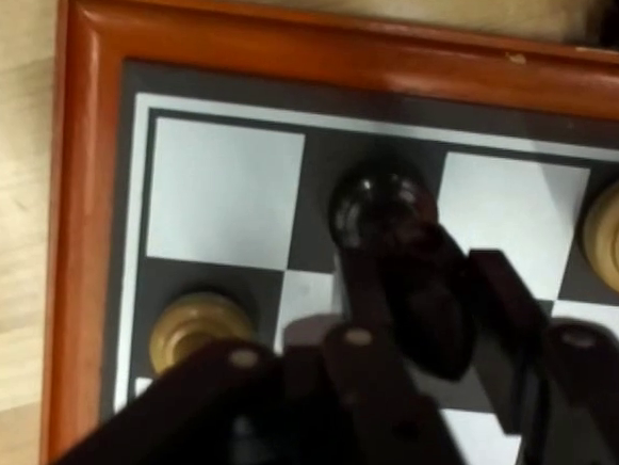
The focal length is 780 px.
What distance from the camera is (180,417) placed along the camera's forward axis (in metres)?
0.10

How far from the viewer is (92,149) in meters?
0.21

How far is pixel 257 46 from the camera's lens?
207 millimetres

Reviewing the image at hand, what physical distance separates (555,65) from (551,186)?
33 mm

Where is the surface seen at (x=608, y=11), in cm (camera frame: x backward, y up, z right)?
(-21.7, 6.1, 8.2)

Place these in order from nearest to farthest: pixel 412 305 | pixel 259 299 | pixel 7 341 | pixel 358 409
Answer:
1. pixel 358 409
2. pixel 412 305
3. pixel 259 299
4. pixel 7 341

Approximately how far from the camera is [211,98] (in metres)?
0.21

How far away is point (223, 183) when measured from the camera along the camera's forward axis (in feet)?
0.71

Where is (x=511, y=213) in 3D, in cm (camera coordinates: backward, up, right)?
(-22.0, 0.5, 5.6)

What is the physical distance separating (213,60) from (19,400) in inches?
5.20

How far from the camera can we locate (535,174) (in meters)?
0.22

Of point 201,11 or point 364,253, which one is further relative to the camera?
point 201,11

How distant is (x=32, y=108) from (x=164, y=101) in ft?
0.15

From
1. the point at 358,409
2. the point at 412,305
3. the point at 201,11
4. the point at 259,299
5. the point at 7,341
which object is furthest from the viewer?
the point at 7,341

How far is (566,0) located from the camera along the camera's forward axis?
0.727 feet

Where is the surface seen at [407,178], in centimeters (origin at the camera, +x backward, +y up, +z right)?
(-20.9, 1.4, 2.6)

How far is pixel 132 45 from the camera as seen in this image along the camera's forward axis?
20.6 cm

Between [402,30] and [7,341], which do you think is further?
[7,341]

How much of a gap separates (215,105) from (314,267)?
54mm

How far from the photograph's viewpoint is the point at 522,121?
8.34 inches

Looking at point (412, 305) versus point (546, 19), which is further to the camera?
point (546, 19)

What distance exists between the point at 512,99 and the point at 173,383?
13.9 centimetres

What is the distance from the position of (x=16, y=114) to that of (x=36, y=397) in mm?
93
